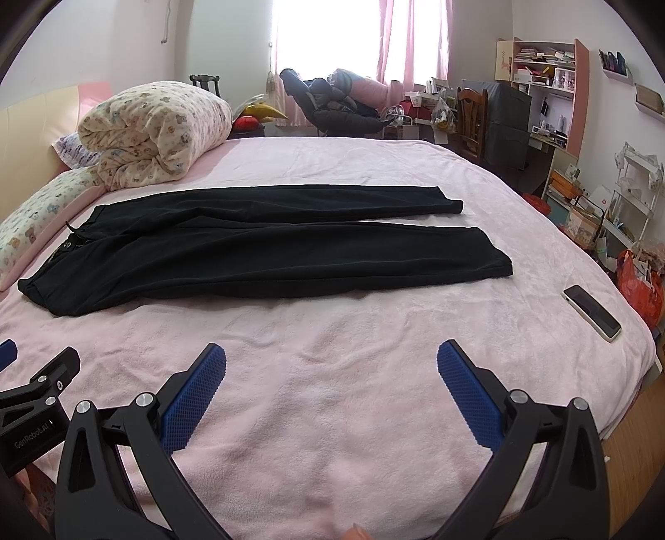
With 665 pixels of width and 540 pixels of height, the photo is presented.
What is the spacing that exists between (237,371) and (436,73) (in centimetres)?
293.8

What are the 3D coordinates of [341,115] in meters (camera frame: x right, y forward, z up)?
(0.053, 1.481, 1.039)

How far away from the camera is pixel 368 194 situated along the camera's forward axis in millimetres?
543

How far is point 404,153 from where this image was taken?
0.98 metres

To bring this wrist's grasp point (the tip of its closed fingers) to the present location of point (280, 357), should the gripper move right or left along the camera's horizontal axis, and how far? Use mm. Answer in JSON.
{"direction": "left", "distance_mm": 53}

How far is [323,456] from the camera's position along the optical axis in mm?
161

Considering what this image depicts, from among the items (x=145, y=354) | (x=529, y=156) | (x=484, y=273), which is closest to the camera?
(x=145, y=354)

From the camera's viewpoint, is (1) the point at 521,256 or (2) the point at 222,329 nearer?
(2) the point at 222,329

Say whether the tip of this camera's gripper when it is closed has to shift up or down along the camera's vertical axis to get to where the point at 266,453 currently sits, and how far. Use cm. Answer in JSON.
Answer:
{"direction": "down", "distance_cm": 10.6}

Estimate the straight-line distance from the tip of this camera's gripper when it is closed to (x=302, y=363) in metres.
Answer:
0.12

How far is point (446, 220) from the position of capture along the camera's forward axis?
497 millimetres

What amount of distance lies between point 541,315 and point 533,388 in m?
0.14

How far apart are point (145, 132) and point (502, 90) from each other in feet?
6.71

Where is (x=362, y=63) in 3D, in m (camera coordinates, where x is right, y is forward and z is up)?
(0.271, 1.757, 1.905)

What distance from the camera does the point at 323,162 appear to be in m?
0.81

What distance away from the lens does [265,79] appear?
6.002 feet

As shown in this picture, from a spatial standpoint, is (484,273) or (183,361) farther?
(484,273)

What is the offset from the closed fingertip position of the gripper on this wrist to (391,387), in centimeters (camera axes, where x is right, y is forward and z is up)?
(5.2, 8.4, -7.0)

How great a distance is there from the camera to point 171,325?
0.824ft

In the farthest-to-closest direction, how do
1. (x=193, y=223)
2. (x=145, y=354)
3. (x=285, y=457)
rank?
(x=193, y=223) → (x=145, y=354) → (x=285, y=457)

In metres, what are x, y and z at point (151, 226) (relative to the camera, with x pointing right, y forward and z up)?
(-0.342, 0.390, 0.085)

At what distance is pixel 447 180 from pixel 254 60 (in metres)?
2.22

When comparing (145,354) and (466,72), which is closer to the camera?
(145,354)

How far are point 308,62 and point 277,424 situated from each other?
258.5 cm

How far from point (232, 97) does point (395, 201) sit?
2291 millimetres

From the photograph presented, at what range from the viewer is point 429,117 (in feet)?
6.04

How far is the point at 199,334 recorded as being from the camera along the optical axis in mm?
248
